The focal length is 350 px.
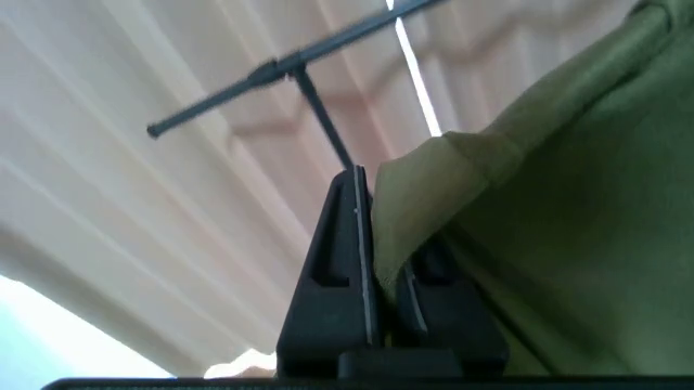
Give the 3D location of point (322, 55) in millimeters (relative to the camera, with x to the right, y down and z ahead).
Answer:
(-29, -197, 508)

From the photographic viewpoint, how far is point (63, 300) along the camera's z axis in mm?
1234

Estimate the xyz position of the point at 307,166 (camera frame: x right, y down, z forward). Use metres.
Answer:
(-0.088, -0.069, 0.876)

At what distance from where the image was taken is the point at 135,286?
1.204 m

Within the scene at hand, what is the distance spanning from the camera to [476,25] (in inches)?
25.85

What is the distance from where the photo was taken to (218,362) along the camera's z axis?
1.539 metres

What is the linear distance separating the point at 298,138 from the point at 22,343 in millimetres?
1124

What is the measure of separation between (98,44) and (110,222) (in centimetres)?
51.6

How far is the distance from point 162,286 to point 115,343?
1.443 feet

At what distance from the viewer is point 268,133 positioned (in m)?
0.801

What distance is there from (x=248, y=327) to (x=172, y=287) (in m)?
0.319

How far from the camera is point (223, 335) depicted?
54.59 inches

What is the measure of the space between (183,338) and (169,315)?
164mm

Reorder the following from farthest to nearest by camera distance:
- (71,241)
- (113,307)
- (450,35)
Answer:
(113,307), (71,241), (450,35)

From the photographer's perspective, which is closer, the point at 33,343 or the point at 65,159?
the point at 65,159

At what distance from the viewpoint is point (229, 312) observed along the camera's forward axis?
1.280 meters

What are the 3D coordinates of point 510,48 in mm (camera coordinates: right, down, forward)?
(304, -267, 650)

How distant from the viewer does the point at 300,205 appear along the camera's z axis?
910mm

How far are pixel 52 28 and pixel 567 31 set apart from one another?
96.5cm

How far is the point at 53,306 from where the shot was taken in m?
1.230

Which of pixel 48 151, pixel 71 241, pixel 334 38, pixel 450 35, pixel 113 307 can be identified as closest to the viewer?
pixel 334 38

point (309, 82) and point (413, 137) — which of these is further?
point (413, 137)

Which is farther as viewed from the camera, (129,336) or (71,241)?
(129,336)
